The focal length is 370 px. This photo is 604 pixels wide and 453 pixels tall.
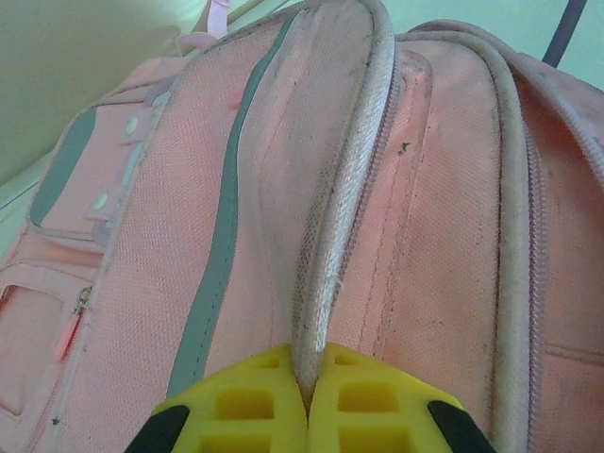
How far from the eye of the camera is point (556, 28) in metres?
0.441

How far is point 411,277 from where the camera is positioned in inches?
4.23

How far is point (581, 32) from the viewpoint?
440 mm

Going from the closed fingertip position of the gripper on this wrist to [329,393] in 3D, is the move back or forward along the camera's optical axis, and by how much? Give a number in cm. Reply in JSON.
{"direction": "back", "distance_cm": 2.6}

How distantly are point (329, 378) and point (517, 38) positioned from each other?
1.665ft

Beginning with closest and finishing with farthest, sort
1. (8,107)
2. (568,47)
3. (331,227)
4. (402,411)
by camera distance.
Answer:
(402,411)
(331,227)
(8,107)
(568,47)

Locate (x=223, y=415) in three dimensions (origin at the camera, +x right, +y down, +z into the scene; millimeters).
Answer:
(-14, 33, 64)

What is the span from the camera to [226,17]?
0.434m

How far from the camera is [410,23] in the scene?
17.40 inches

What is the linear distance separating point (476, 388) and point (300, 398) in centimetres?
5.2

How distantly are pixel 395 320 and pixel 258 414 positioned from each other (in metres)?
0.050

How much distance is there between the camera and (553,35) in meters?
0.437

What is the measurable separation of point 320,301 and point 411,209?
0.048 metres

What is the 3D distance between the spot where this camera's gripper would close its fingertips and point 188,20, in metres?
0.440

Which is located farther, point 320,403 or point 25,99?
point 25,99

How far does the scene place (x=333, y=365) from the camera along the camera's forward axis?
79 mm

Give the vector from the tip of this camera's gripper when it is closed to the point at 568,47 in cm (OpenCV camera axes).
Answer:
(31.0, -24.2, 33.7)

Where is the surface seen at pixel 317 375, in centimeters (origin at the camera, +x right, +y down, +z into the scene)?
(0.3, 3.0, 7.4)

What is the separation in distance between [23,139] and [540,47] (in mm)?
574

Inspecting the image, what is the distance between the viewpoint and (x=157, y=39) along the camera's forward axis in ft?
1.322

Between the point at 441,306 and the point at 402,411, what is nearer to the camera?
the point at 402,411

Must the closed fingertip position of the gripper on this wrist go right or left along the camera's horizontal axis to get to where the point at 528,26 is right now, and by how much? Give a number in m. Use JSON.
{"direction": "right", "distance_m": 0.269}

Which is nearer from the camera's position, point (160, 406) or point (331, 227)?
point (160, 406)

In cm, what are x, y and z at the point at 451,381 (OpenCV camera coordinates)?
(3.8, 4.0, 9.5)

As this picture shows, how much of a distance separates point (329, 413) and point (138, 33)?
1.419 feet

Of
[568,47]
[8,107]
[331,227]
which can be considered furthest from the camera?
[568,47]

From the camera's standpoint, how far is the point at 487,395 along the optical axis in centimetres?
9.0
